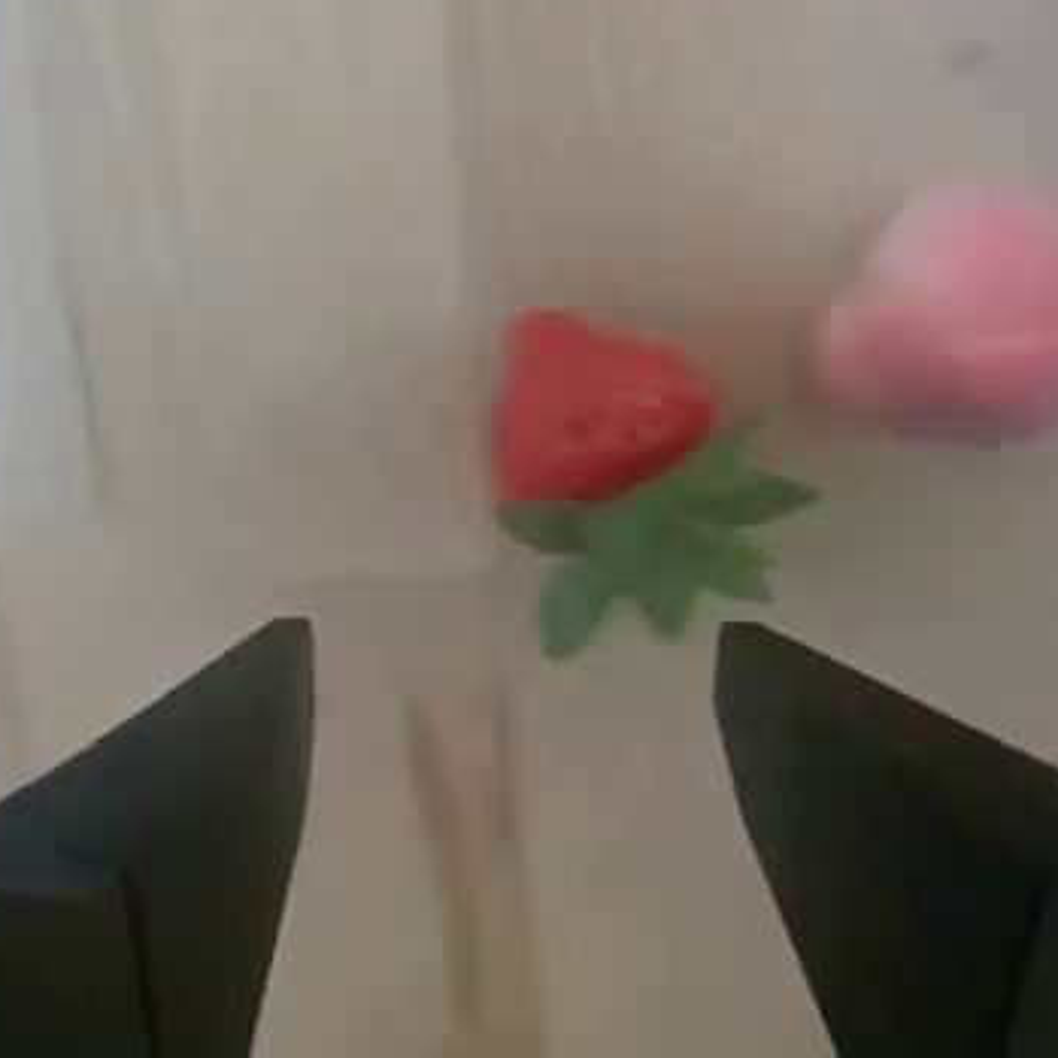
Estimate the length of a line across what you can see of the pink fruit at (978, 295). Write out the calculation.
Real size ≈ 2.8 cm
Edges: (937, 431), (1011, 191)
Apparent size = √((1011 - 937)² + (431 - 191)²) = 251 px
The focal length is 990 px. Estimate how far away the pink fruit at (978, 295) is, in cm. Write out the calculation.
Depth = focal length · real size / apparent size = 990 · 2.8 / 251 = 11.0 cm
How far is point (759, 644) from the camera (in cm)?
9.7
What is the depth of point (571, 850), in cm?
16.5
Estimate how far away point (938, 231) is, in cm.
11.2
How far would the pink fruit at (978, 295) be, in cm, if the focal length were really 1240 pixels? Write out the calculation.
Depth = focal length · real size / apparent size = 1240 · 2.8 / 251 = 13.8 cm
